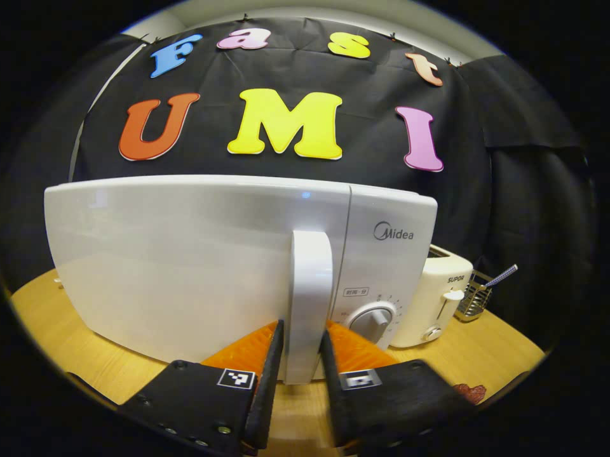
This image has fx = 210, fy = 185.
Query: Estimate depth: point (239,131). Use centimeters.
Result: 50.2
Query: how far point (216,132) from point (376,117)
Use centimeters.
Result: 49.8
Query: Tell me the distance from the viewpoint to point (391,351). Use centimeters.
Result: 22.5
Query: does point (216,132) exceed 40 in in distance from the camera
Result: Nope
